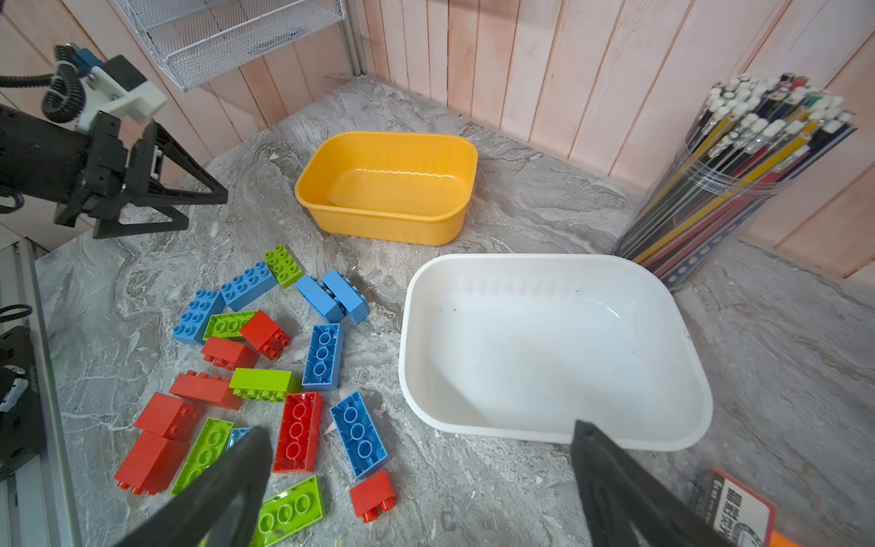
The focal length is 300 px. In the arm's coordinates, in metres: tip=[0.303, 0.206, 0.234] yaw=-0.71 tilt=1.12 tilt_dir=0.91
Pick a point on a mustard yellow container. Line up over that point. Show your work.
Mustard yellow container: at (381, 185)
Going straight down, the gripper lands at: (441, 489)
Offset right in the image: about -0.075 m
Offset up in the image: about 0.385 m
Image right, in the arm's axes = (cos(yaw), sin(yaw)) = (cos(-0.71), sin(-0.71)) = (0.758, -0.652)
Image up, in the arm's axes = (-sin(yaw), cos(yaw)) = (0.652, 0.758)
Move = offset right * image right + offset up * image up = -0.075 * (0.758, -0.652) + 0.385 * (0.652, 0.758) = (0.194, 0.341) m
New position = tip + move = (0.303, 0.206) + (0.194, 0.341) = (0.497, 0.547) m
Distance to move = sqrt(0.194^2 + 0.341^2) = 0.392 m
Already lined up (within 0.02 m)? 0.392 >= 0.02, so no
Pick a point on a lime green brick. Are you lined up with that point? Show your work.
Lime green brick: at (256, 384)
Going straight down, the gripper lands at: (441, 489)
Offset right in the image: about -0.182 m
Offset up in the image: about 0.084 m
Image right, in the arm's axes = (cos(yaw), sin(yaw)) = (cos(-0.71), sin(-0.71)) = (0.758, -0.652)
Image up, in the arm's axes = (-sin(yaw), cos(yaw)) = (0.652, 0.758)
Move = offset right * image right + offset up * image up = -0.182 * (0.758, -0.652) + 0.084 * (0.652, 0.758) = (-0.083, 0.182) m
New position = tip + move = (0.303, 0.206) + (-0.083, 0.182) = (0.220, 0.388) m
Distance to move = sqrt((-0.083)^2 + 0.182^2) = 0.200 m
Lined up (within 0.02 m)? 0.200 >= 0.02, so no
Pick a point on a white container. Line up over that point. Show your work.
White container: at (542, 340)
Going straight down, the gripper lands at: (441, 489)
Offset right in the image: about 0.116 m
Offset up in the image: about 0.122 m
Image right, in the arm's axes = (cos(yaw), sin(yaw)) = (cos(-0.71), sin(-0.71)) = (0.758, -0.652)
Image up, in the arm's axes = (-sin(yaw), cos(yaw)) = (0.652, 0.758)
Move = offset right * image right + offset up * image up = 0.116 * (0.758, -0.652) + 0.122 * (0.652, 0.758) = (0.167, 0.017) m
New position = tip + move = (0.303, 0.206) + (0.167, 0.017) = (0.470, 0.223) m
Distance to move = sqrt(0.167^2 + 0.017^2) = 0.168 m
Already lined up (within 0.02 m)? 0.168 >= 0.02, so no
